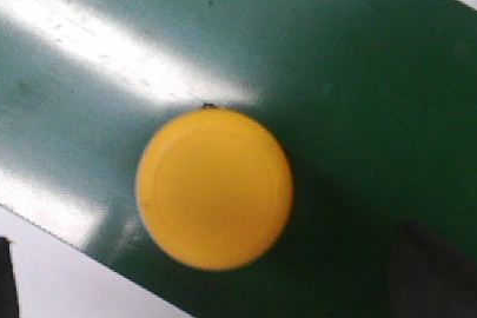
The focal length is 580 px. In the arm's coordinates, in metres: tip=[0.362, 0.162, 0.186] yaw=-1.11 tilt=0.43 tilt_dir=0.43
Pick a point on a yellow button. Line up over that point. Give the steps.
Yellow button: pixel (213, 178)
Where the gripper would land: (210, 250)
Error right in the picture ~ 0.001 m
Error up in the picture ~ 0.018 m
Picture right, in the arm's axes = (cos(yaw), sin(yaw)) = (cos(-1.11), sin(-1.11)) = (0.445, -0.896)
Picture up, in the arm's axes = (-sin(yaw), cos(yaw)) = (0.896, 0.445)
Move = error right * picture right + error up * picture up = 0.001 * (0.445, -0.896) + 0.018 * (0.896, 0.445) = (0.017, 0.007) m
New position = tip + move = (0.362, 0.162) + (0.017, 0.007) = (0.379, 0.169) m
Length of the move = sqrt(0.017**2 + 0.007**2) = 0.018 m
Lined up already (within 0.02 m)? 0.018 < 0.02, so yes
